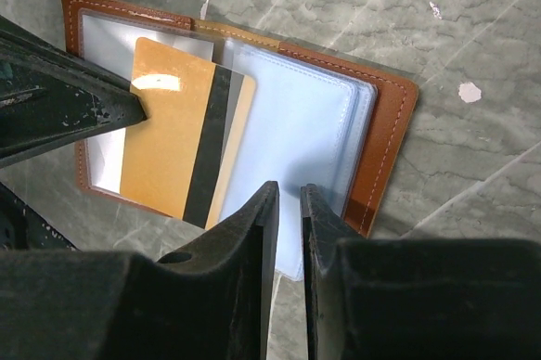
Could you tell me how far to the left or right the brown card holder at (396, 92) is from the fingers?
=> right 37 mm
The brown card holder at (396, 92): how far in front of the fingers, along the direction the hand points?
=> 17 mm
